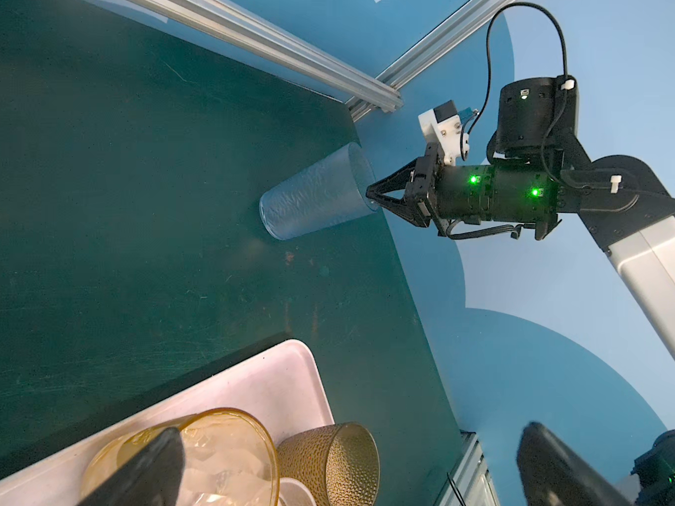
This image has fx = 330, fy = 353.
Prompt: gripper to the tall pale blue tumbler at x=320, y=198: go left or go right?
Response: left

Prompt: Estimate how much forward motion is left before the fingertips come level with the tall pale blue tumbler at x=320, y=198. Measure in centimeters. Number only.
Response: 30.8

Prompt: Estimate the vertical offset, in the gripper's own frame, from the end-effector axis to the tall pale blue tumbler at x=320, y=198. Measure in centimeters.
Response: down by 5.0

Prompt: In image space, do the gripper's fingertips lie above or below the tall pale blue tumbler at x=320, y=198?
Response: below

